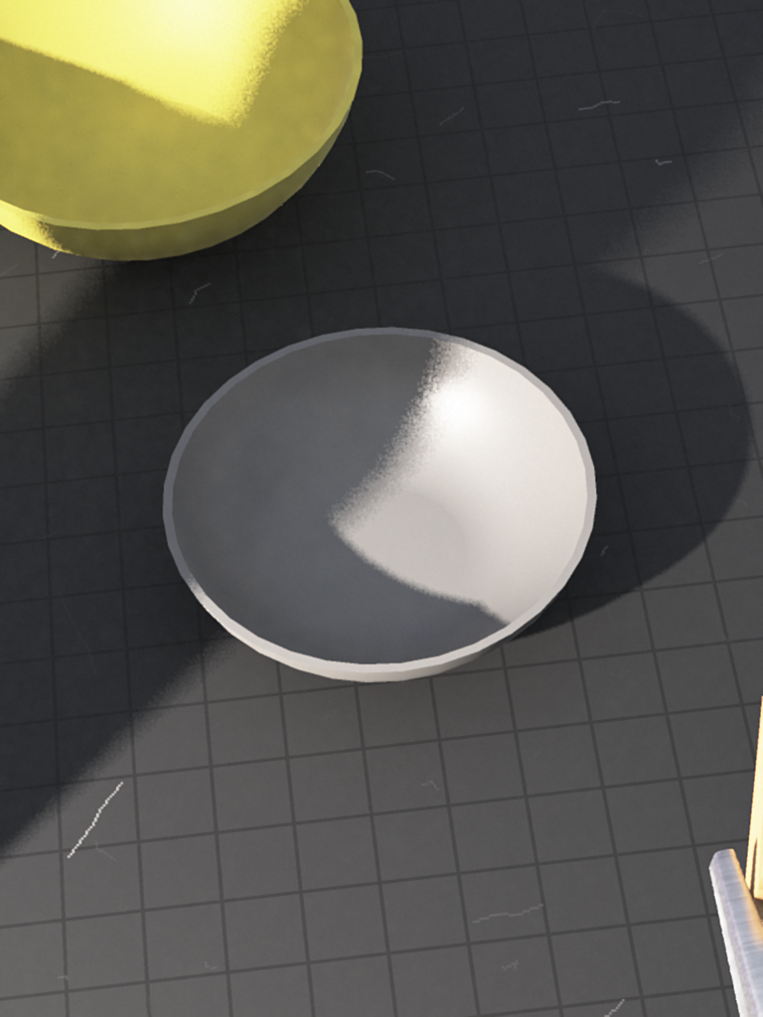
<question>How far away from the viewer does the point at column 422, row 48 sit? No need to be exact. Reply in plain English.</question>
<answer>The distance from the camera to the point at column 422, row 48 is 105 centimeters.</answer>
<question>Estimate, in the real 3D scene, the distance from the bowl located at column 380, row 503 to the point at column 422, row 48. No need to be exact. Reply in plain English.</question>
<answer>The segment joining the bowl located at column 380, row 503 and the point at column 422, row 48 has a length of 23 centimeters.</answer>
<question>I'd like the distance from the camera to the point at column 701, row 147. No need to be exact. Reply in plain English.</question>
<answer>The image puts the point at column 701, row 147 at a depth of 101 centimeters.</answer>
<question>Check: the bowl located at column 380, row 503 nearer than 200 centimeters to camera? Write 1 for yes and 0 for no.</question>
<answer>1</answer>
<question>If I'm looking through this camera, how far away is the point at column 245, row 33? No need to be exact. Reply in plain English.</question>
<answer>As far as I can tell, the point at column 245, row 33 is 103 centimeters from the camera.</answer>
